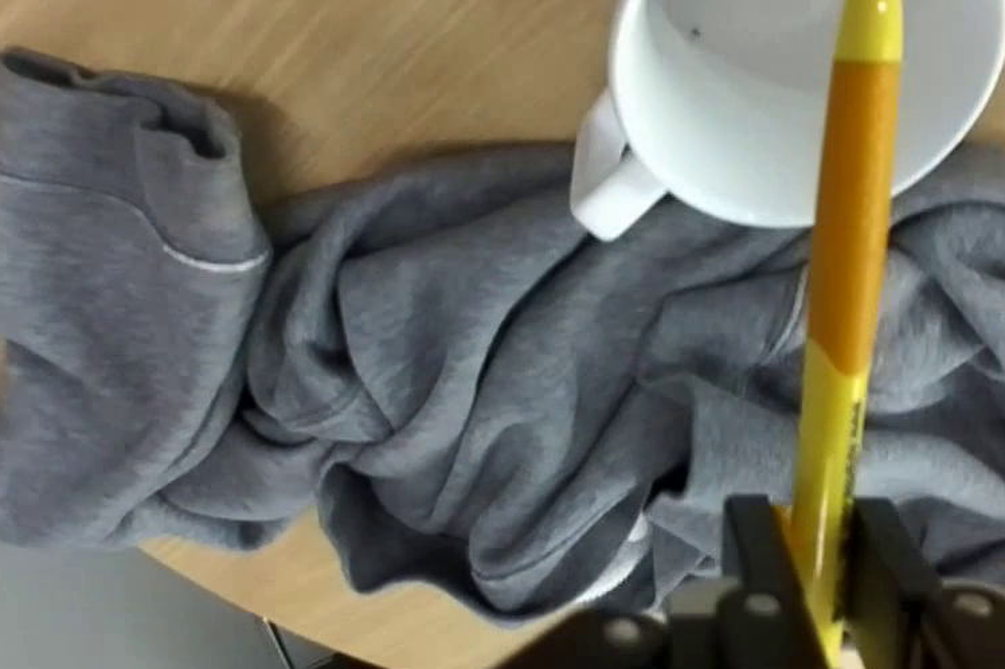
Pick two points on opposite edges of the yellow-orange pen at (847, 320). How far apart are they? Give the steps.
Real size ~ 1.0 cm
Endpoints: (806, 316), (876, 323)
Size in pixels = sqrt((876 - 806)**2 + (323 - 316)**2) = 70 px
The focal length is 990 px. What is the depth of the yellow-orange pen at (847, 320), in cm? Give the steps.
Depth = focal length * real size / size in pixels = 990 * 1.0 / 70 = 14.1 cm
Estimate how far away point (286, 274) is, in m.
0.35
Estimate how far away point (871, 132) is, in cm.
13.6
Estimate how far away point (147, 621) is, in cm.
151.3
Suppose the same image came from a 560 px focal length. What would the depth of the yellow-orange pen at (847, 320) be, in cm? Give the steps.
Depth = focal length * real size / size in pixels = 560 * 1.0 / 70 = 8.0 cm
